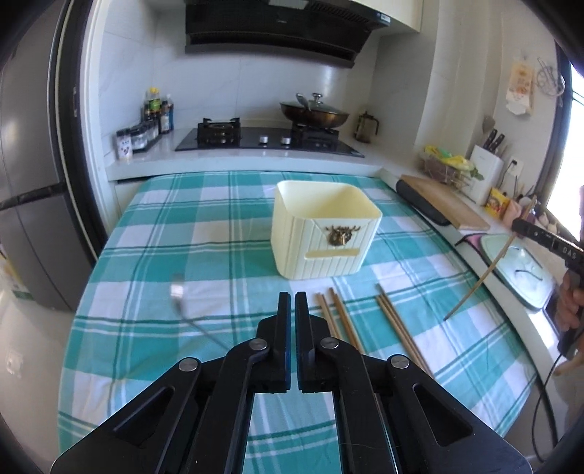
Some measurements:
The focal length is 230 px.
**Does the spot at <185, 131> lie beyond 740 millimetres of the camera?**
Yes.

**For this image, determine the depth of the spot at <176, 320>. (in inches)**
11.1 inches.

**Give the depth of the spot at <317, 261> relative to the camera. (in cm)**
36.2 centimetres.

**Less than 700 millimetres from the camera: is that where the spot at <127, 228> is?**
Yes.

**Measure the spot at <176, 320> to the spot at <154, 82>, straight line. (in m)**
1.218 metres.

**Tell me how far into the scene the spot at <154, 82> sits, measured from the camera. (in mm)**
803 millimetres.

